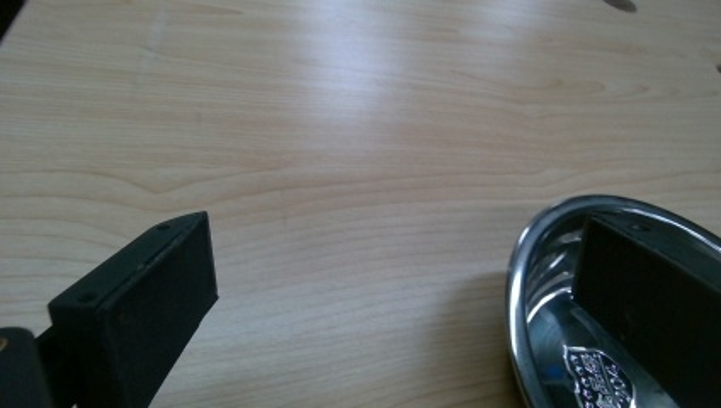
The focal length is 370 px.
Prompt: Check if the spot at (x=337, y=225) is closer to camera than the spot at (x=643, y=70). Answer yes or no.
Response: Yes

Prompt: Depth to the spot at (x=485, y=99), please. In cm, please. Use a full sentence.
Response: The z-distance from the camera to the spot at (x=485, y=99) is 26.5 centimetres.

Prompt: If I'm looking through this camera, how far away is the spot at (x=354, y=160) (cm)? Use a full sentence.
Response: Seen from the camera, the spot at (x=354, y=160) lies at a depth of 20.8 centimetres.

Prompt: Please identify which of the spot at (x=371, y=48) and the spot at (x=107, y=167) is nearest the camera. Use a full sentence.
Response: Checking the spot at (x=371, y=48) against the spot at (x=107, y=167), the one with less depth is the spot at (x=107, y=167).

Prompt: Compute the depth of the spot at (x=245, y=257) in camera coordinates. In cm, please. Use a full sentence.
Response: The depth of the spot at (x=245, y=257) is 16.4 centimetres.

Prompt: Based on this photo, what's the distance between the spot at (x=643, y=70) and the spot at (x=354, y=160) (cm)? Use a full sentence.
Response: Going straight from the spot at (x=643, y=70) to the spot at (x=354, y=160) covers 31.9 centimetres.

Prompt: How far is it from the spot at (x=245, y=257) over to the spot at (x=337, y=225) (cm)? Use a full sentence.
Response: A string stretched from the spot at (x=245, y=257) to the spot at (x=337, y=225) would measure 4.6 centimetres.

